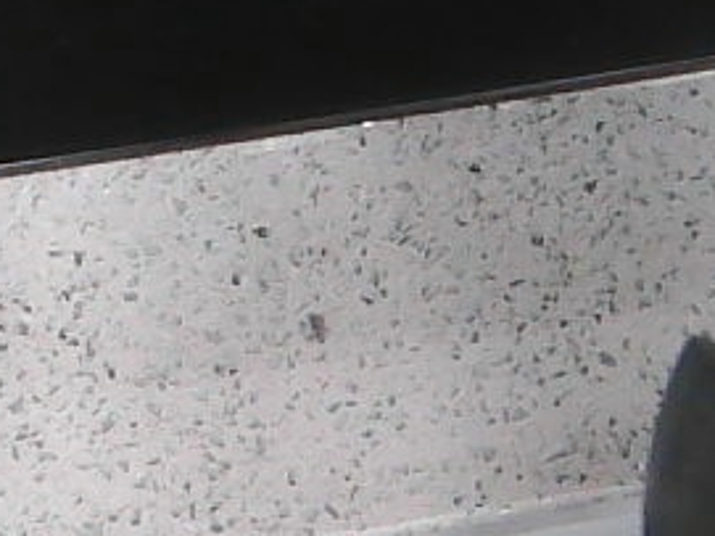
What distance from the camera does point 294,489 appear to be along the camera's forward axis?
0.829ft

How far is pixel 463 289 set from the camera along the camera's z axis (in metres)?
0.266

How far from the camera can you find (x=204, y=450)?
0.254 m

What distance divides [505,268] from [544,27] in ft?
0.181

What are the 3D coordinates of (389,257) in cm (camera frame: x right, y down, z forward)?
(0.7, -0.2, 26.8)

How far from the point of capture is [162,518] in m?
0.250

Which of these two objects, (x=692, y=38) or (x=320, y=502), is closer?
(x=320, y=502)

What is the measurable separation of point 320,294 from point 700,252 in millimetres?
79

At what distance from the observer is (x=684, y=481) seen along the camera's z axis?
10.9 cm

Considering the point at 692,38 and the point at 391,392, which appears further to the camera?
the point at 692,38

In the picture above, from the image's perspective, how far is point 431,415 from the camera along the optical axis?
25.8 centimetres

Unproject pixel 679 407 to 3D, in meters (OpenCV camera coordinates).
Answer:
(0.027, 0.012, 0.112)

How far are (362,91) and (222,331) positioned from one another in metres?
0.060

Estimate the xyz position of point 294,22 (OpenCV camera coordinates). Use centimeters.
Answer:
(-1.4, -5.4, 28.0)

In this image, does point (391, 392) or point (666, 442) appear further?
point (391, 392)

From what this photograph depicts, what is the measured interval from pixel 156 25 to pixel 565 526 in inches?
5.30

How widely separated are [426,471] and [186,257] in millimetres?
65

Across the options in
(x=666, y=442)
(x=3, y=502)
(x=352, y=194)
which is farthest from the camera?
(x=352, y=194)

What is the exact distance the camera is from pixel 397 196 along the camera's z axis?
27.2cm

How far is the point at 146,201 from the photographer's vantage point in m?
0.269

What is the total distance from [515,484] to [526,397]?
0.056 ft

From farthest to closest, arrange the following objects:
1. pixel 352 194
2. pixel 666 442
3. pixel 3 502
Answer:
pixel 352 194, pixel 3 502, pixel 666 442

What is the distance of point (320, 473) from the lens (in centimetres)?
25.4
